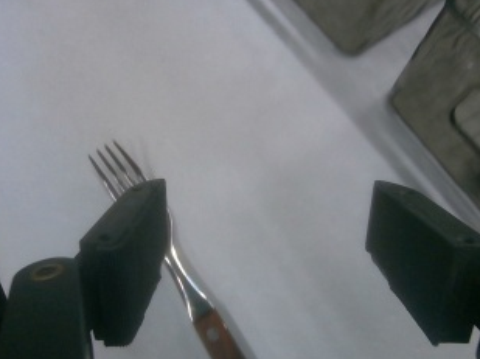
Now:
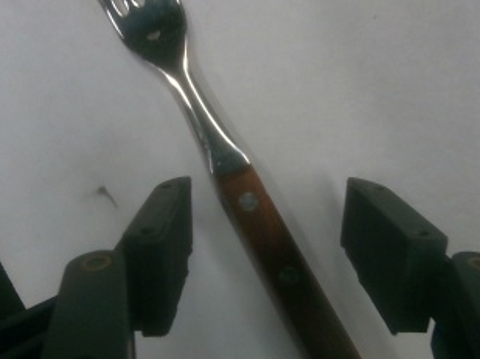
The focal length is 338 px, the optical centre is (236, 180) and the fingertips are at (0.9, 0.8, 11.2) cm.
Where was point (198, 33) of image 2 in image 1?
[178, 225]
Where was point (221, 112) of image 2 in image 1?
[194, 272]
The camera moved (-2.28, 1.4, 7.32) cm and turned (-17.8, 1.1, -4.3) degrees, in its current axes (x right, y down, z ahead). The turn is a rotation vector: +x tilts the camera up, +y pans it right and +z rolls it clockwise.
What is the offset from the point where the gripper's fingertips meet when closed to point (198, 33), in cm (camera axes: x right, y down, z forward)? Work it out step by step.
In image 1: (178, 225)
Lens distortion: small
With the camera's turn undone = (178, 225) rotated by (17.8, -1.1, 4.3) degrees = (171, 114)
Disparity in y = 114 − 33 = 81 px
Pixels from centre = 114 − 180 = -66 px
Depth = (focal length × move down − pixels from centre × move ahead) ÷ disparity = (338 × 1.4 − (-66) × 7.32) ÷ 81 = (473.2 − (-483.12)) ÷ 81 = 956.32 ÷ 81 = 11.8 cm
Right of the camera = (x − centre x) × depth ÷ focal length = (198 − 236) × 11.8 ÷ 338 = -1.3 cm
Down from the camera = (y − centre y) × depth ÷ focal length = (33 − 180) × 11.8 ÷ 338 = -5.1 cm
From the fingertips = (right, down, depth) − fingertips = (-1.3, -5.1, 11.8) − (0.9, 0.8, 11.2) = (-2.2, -5.9, 0.6) cm
If I closed now, would that point be between the fingertips? no
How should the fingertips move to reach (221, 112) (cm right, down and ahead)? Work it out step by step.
In image 1: (194, 272)
Lens distortion: small
With the camera's turn undone = (194, 272) rotated by (17.8, -1.1, 4.3) degrees = (186, 161)
Disparity in y = 161 − 112 = 49 px
Pixels from centre = 161 − 180 = -19 px
Depth = (focal length × move down − pixels from centre × move ahead) ÷ disparity = (338 × 1.4 − (-19) × 7.32) ÷ 49 = (473.2 − (-139.08)) ÷ 49 = 612.28 ÷ 49 = 12.5 cm
Right of the camera = (x − centre x) × depth ÷ focal length = (221 − 236) × 12.5 ÷ 338 = -0.6 cm
Down from the camera = (y − centre y) × depth ÷ focal length = (112 − 180) × 12.5 ÷ 338 = -2.5 cm
From the fingertips = (right, down, depth) − fingertips = (-0.6, -2.5, 12.5) − (0.9, 0.8, 11.2) = (-1.5, -3.3, 1.3) cm
If I closed now, would that point be between the fingertips? no
